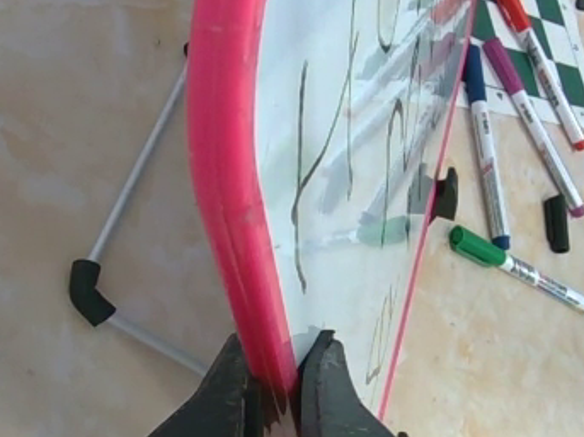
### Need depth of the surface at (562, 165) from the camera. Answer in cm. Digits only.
53.1

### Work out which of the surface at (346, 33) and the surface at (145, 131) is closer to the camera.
surface at (346, 33)

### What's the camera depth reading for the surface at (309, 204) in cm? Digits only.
11.7

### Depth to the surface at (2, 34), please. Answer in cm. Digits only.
29.7

